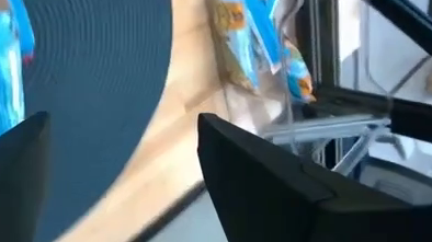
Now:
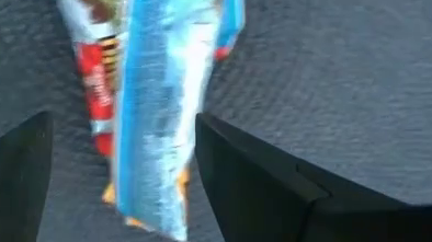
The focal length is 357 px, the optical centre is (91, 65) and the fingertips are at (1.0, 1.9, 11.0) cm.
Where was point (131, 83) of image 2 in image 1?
out of view
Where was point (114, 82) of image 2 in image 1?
out of view
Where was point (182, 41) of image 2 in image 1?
[5, 58]
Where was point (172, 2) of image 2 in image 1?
out of view
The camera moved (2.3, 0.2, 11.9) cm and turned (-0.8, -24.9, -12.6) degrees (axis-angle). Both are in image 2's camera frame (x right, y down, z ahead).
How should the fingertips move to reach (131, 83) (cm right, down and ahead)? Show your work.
Same point in image 1: out of view, so can't triangulate
Depth ≈ 11.5 cm
Right of the camera = (x − centre x) × depth / focal length = (131 − 91) × 11.5 / 357 = 1.3 cm
Down from the camera = (y − centre y) × depth / focal length = (83 − 65) × 11.5 / 357 = 0.6 cm
Offset = (right, down, depth) − fingertips = (1.3, 0.6, 11.5) − (1.0, 1.9, 11.0) = (0.3, -1.3, 0.5) cm
Between the fingers? maybe
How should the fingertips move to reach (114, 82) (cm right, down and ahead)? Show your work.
Same point in image 1: out of view, so can't triangulate
Depth ≈ 11.9 cm
Right of the camera = (x − centre x) × depth / focal length = (114 − 91) × 11.9 / 357 = 0.8 cm
Down from the camera = (y − centre y) × depth / focal length = (82 − 65) × 11.9 / 357 = 0.6 cm
Offset = (right, down, depth) − fingertips = (0.8, 0.6, 11.9) − (1.0, 1.9, 11.0) = (-0.2, -1.3, 0.9) cm
Between the fingers? maybe
